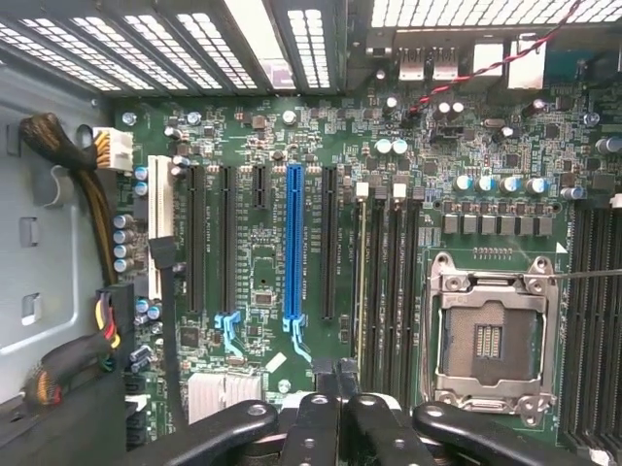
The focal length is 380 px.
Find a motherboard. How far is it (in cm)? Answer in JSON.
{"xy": [363, 228], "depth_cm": 21.9}
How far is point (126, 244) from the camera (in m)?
0.240
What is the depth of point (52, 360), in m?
0.179
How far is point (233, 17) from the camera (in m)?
0.138
